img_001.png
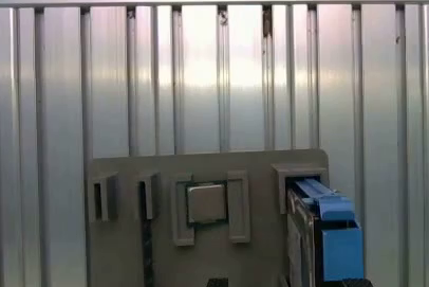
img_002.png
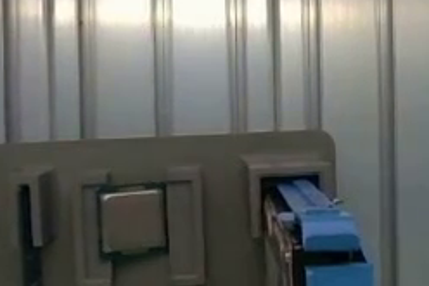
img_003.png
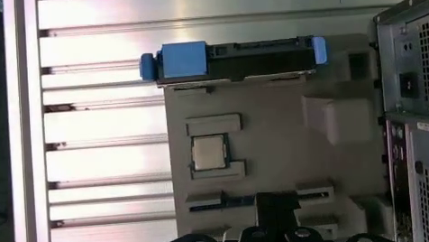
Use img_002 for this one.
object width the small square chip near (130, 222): 3.2 cm
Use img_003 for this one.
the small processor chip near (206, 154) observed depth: 35.8 cm
